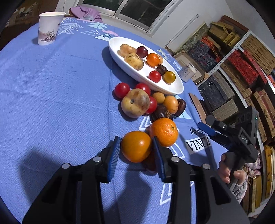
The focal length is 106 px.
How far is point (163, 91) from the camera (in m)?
0.21
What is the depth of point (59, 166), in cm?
7.7
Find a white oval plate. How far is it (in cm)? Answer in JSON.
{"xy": [146, 81], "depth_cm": 19.4}
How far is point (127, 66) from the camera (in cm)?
18.4
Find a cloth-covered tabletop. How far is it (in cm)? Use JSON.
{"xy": [51, 103], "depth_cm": 10.7}
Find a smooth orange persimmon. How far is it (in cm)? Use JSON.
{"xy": [136, 146], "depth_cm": 11.0}
